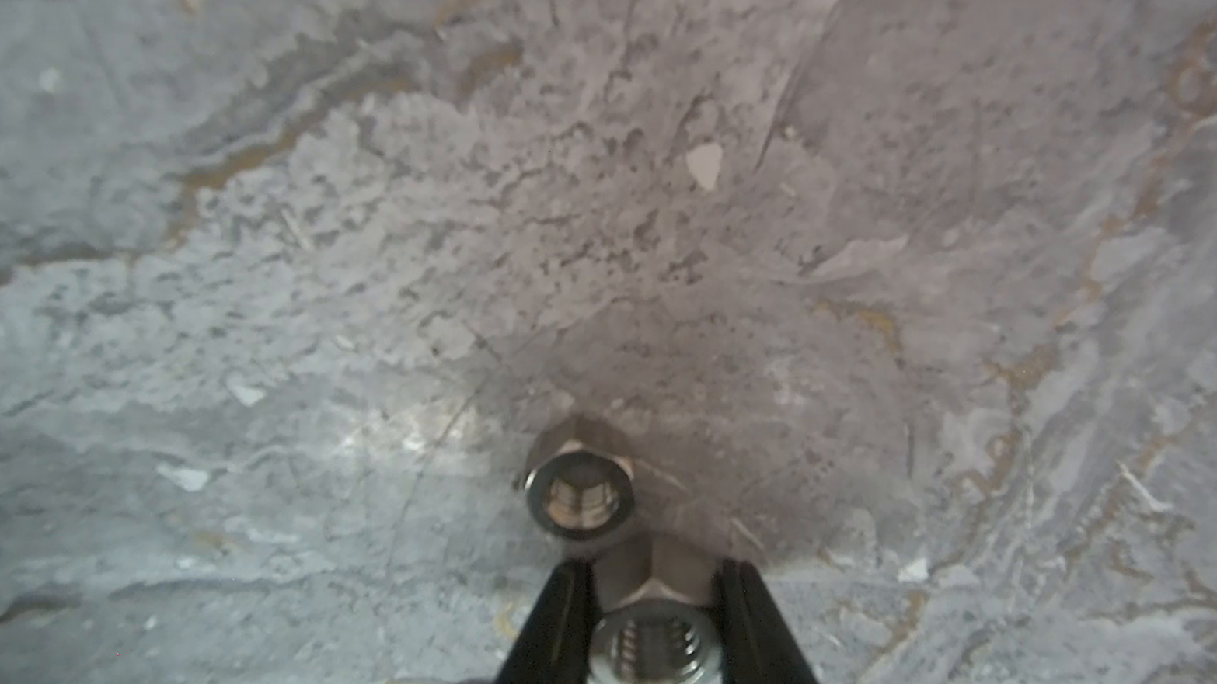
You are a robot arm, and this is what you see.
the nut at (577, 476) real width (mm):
17
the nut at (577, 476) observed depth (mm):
85
